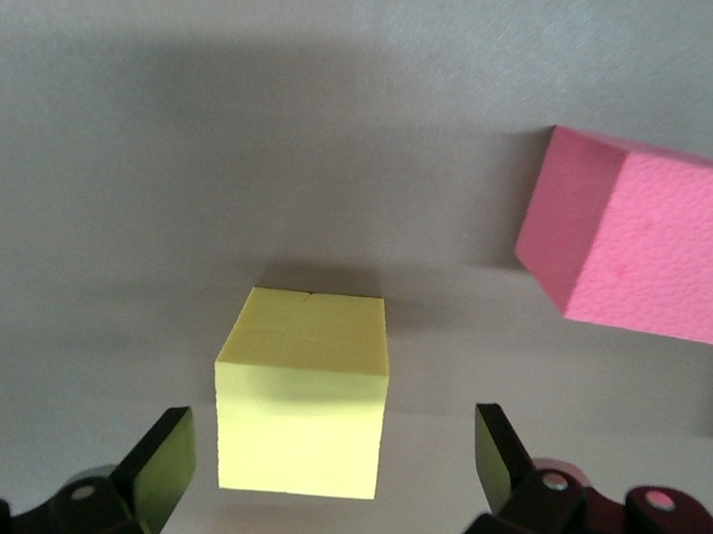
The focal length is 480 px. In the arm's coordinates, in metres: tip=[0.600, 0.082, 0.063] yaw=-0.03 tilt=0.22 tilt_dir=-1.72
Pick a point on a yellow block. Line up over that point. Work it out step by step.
Yellow block: pixel (302, 392)
Spot straight below the gripper: (337, 397)
Offset right in the image: about -0.012 m
Offset up in the image: about 0.003 m
Image right, in the arm's axes = (cos(yaw), sin(yaw)) = (cos(-0.03), sin(-0.03)) = (1.000, -0.030)
Image up, in the arm's axes = (-sin(yaw), cos(yaw)) = (0.030, 1.000)
Move = offset right * image right + offset up * image up = -0.012 * (1.000, -0.030) + 0.003 * (0.030, 1.000) = (-0.012, 0.003) m
Goal = tip + move = (0.600, 0.082) + (-0.012, 0.003) = (0.588, 0.085) m
Distance to move = sqrt((-0.012)^2 + 0.003^2) = 0.012 m
Lined up before the move (within 0.02 m)? 0.012 < 0.02, so yes
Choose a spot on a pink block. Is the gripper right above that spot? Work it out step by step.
Pink block: pixel (640, 236)
Spot straight below the gripper: (337, 397)
Offset right in the image: about 0.099 m
Offset up in the image: about 0.060 m
Image right, in the arm's axes = (cos(yaw), sin(yaw)) = (cos(-0.03), sin(-0.03)) = (1.000, -0.030)
Image up, in the arm's axes = (-sin(yaw), cos(yaw)) = (0.030, 1.000)
Move = offset right * image right + offset up * image up = 0.099 * (1.000, -0.030) + 0.060 * (0.030, 1.000) = (0.101, 0.057) m
Goal = tip + move = (0.600, 0.082) + (0.101, 0.057) = (0.701, 0.139) m
Distance to move = sqrt(0.101^2 + 0.057^2) = 0.116 m
Lined up (within 0.02 m)? 0.116 >= 0.02, so no
